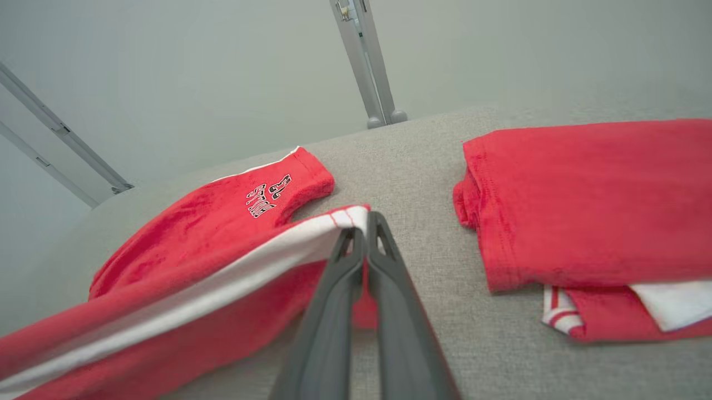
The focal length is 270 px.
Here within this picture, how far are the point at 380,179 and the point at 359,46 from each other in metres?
0.442

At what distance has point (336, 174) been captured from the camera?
32.9 cm

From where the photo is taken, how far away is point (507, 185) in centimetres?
19.7

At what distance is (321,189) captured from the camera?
0.970ft

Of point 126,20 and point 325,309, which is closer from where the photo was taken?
point 325,309

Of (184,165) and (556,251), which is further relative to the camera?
(184,165)

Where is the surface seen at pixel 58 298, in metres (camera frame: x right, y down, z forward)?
(-0.400, 0.132, 0.345)

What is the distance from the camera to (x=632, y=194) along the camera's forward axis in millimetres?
164

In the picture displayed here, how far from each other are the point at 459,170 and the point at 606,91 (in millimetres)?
213

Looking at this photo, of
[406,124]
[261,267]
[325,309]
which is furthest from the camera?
[406,124]

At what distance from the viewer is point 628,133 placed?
197 mm

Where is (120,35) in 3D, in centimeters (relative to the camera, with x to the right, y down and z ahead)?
(-56.8, -39.7, 62.7)

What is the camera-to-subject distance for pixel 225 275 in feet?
0.355

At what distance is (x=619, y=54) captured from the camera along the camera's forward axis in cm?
52.8

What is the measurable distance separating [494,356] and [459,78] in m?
0.611

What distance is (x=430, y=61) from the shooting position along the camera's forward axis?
23.82 inches

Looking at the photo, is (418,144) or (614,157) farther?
(418,144)

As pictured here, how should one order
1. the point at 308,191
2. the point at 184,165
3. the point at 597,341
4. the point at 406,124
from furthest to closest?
the point at 184,165, the point at 406,124, the point at 308,191, the point at 597,341

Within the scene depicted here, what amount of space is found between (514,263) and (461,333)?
0.053 meters

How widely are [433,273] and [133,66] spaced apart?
2.938ft

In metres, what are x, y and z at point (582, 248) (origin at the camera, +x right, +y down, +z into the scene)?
(0.126, 0.027, 0.151)

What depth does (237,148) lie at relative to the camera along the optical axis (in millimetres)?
838

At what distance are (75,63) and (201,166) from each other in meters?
0.411
